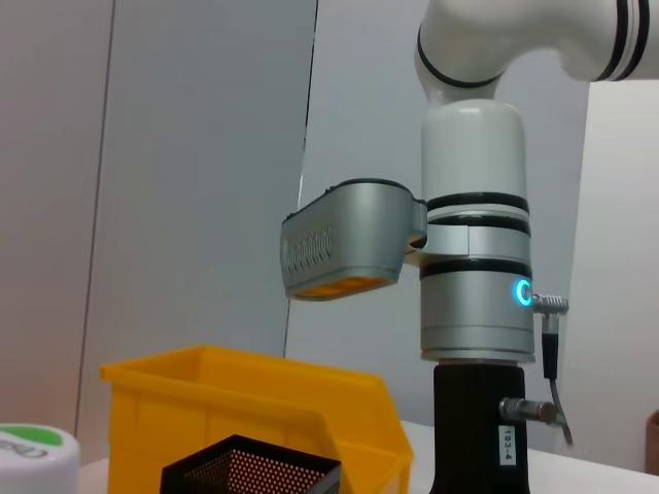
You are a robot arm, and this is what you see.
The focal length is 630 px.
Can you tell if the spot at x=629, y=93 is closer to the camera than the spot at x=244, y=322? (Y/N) N.
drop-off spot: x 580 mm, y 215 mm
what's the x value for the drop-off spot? the x value for the drop-off spot is 580 mm.
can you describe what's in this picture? a robot arm with a silver attachment hangs down near a yellow plastic bin and a black mesh container, with plain pale panels behind.
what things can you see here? there's a white and silver robot arm, a yellow bin, a black mesh container, and part of a white lid with a green patch.
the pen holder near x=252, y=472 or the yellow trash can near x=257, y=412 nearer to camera pen holder
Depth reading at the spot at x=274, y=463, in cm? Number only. 36.9
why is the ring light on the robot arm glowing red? it's glowing blue, not red.
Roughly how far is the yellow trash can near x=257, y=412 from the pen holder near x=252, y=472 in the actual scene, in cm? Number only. 6.1
